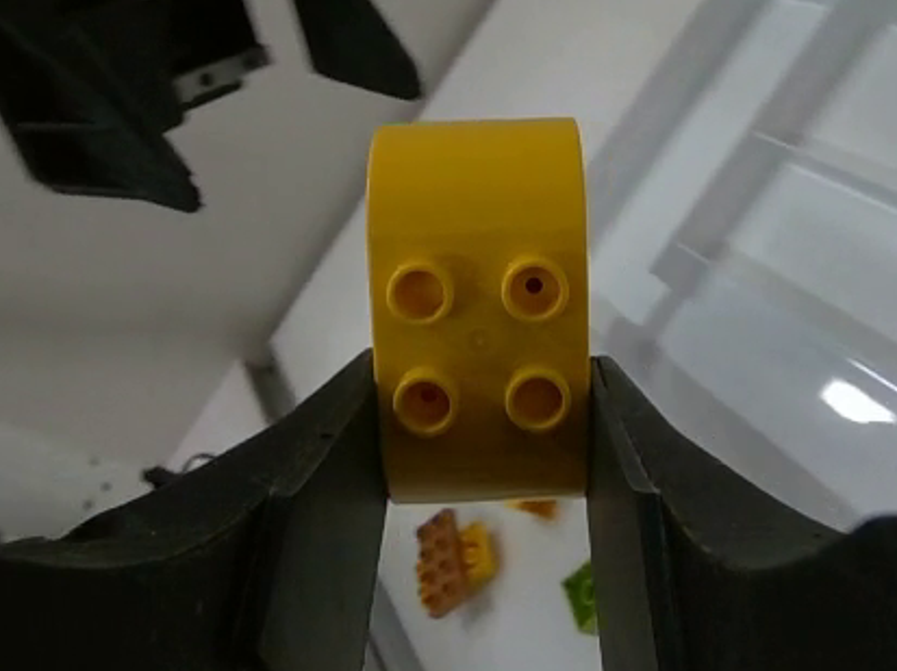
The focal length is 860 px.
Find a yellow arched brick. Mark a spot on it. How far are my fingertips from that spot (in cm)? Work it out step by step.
Where the fingertips would meet: at (489, 368), depth ≈ 14.9 cm
Yellow arched brick: at (474, 287), depth ≈ 12.2 cm
Forward = object depth - fingertip depth = 12.2 - 14.9 = -2.7 cm
Right of the fingertips ≈ -0.1 cm
Down from the fingertips ≈ -1.5 cm
Distance = √(forward² + right² + down²) = √((-2.7)² + (-0.1)² + (-1.5)²) = 3.1 cm
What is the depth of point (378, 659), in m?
0.594
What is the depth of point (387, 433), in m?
0.126
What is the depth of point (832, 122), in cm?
50.7
